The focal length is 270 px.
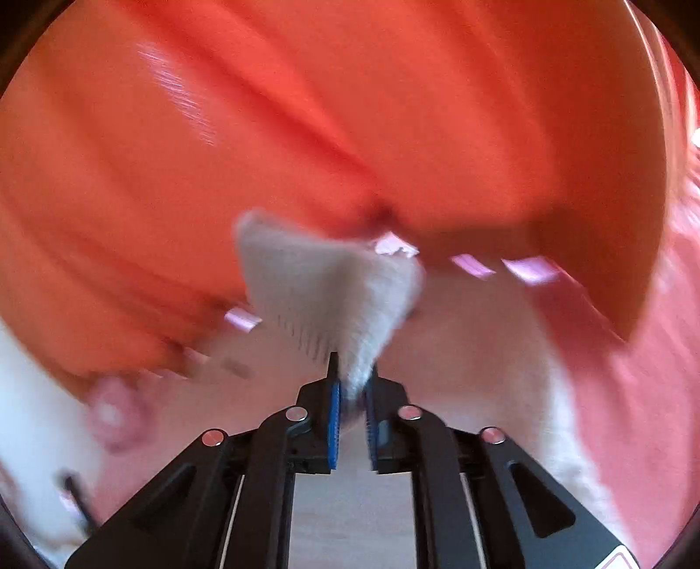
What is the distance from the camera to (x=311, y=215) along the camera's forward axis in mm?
214

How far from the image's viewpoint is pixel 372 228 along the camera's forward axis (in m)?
0.24

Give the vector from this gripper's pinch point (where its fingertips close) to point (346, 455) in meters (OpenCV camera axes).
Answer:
(-0.004, 0.087, 0.046)

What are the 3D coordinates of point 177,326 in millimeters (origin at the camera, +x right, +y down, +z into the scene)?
(-221, 45, 292)

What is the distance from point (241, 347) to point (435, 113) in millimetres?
310

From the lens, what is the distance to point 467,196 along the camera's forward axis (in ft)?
0.58

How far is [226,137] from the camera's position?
155 millimetres

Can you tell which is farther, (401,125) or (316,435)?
(401,125)

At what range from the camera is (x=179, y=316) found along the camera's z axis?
0.937ft

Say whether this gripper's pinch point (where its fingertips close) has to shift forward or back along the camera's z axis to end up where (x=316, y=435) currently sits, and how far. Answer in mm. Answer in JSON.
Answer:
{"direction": "back", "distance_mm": 54}

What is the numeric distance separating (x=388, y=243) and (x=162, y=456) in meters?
0.42

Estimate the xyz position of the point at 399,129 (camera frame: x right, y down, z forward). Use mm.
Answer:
(32, -104, 150)

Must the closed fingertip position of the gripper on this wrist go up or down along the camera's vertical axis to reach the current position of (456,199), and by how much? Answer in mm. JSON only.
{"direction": "up", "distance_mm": 104}

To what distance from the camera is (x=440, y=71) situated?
0.361ft

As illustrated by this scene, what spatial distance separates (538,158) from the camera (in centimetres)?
13.3

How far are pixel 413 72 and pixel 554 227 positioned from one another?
0.527 feet

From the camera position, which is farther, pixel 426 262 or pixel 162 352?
pixel 162 352

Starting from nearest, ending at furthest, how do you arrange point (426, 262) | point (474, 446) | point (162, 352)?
point (474, 446), point (426, 262), point (162, 352)

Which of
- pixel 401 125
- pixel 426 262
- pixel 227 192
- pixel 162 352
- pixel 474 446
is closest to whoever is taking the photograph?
pixel 474 446

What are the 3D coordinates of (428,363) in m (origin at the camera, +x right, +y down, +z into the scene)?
(0.061, 0.056, 0.197)

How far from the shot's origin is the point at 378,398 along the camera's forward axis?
93mm

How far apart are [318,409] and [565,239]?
226mm

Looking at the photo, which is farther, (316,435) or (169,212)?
(169,212)

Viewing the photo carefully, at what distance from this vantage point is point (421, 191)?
0.19 metres

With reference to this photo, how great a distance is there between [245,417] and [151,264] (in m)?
0.19

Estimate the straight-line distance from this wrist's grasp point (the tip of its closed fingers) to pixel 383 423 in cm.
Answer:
5.0

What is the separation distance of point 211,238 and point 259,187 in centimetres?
7.0
